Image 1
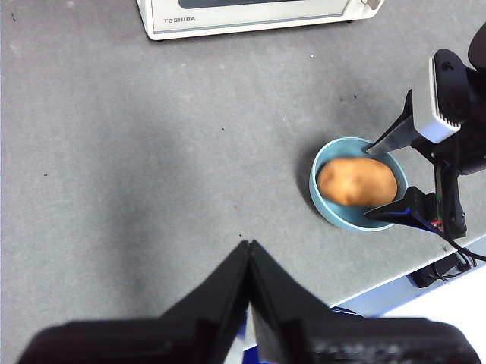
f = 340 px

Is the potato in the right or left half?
Right
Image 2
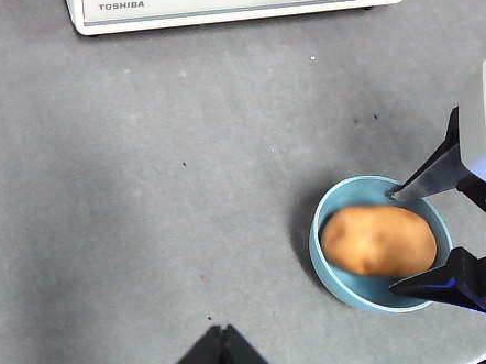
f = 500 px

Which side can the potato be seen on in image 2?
Right
